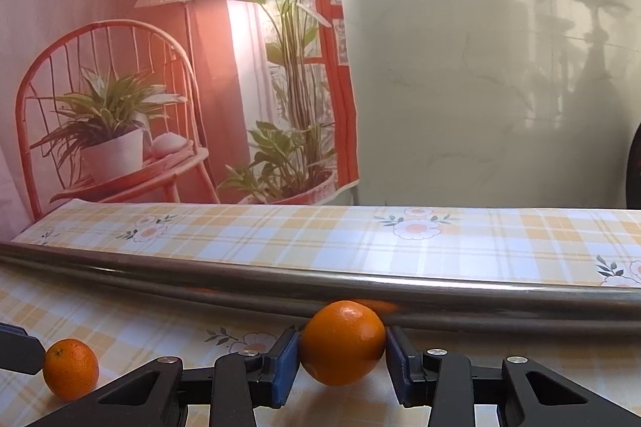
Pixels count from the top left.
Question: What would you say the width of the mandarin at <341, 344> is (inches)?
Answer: 1.4 inches

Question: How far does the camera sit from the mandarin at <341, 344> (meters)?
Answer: 0.133 meters

